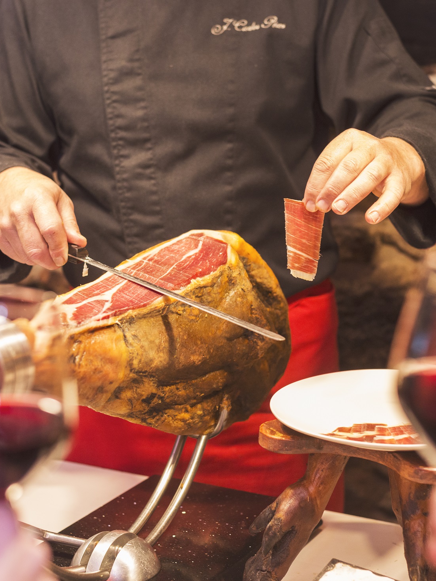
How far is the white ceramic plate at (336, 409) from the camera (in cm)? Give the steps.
Edge pixels: (271, 409), (403, 409)
Real size ~ 20.2 cm
Size in pixels = 403 - 271 = 132 px
Focal length ~ 730 px
Distance = focal length * real size / size in pixels = 730 * 20.2 / 132 = 111.7 cm
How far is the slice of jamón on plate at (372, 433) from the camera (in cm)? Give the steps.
Edge pixels: (324, 434), (417, 439)
Real size ~ 12.9 cm
Size in pixels = sqrt((417 - 324)**2 + (439 - 434)**2) = 93 px
Distance = focal length * real size / size in pixels = 730 * 12.9 / 93 = 101.3 cm
